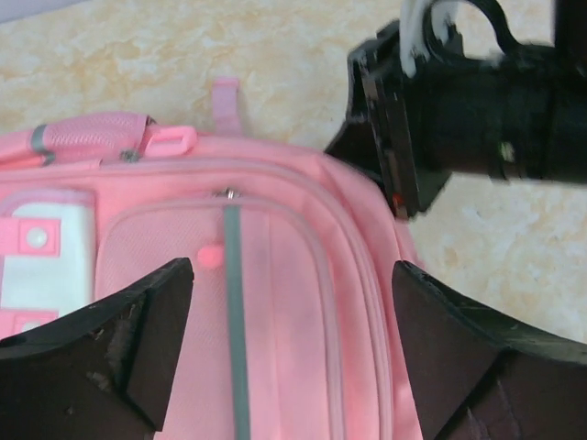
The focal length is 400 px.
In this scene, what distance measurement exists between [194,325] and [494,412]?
0.672ft

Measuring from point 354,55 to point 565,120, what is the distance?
98mm

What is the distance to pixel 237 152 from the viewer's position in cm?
28.6

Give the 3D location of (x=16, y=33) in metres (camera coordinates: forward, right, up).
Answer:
(0.421, -0.301, 0.202)

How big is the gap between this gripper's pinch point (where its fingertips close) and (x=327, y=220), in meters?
0.11

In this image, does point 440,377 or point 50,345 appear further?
point 440,377

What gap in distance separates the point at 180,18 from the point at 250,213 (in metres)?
0.31

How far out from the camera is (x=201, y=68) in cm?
42.7

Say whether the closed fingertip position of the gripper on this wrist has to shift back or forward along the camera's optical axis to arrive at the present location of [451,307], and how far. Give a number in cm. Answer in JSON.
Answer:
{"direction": "back", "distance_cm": 5.2}

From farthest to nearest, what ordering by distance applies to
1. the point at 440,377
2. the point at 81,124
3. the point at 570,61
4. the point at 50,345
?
1. the point at 81,124
2. the point at 570,61
3. the point at 440,377
4. the point at 50,345

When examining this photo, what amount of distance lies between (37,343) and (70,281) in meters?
0.21

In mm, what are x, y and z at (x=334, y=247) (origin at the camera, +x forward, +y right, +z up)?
(256, 26, -18)

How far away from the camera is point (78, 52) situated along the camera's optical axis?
1.379 feet

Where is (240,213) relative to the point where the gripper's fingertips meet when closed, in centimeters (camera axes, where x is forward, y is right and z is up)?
(10.8, -3.3, 2.4)

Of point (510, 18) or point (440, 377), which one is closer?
point (440, 377)

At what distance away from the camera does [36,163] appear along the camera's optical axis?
0.965 feet

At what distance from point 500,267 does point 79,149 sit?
1.279 feet

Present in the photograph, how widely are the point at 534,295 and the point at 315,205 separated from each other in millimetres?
267

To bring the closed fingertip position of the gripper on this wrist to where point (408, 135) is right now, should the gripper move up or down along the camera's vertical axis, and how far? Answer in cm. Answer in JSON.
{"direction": "up", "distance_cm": 6.1}

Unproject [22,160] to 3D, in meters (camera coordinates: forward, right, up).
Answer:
(0.294, -0.205, 0.045)

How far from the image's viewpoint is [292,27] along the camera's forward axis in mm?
453

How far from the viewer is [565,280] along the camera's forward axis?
1.290 ft

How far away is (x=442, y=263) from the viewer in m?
0.39

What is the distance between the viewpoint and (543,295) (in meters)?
0.39

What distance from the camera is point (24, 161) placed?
0.966 ft

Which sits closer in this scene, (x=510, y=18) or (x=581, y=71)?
(x=581, y=71)

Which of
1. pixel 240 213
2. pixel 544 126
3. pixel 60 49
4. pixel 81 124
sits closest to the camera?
pixel 544 126
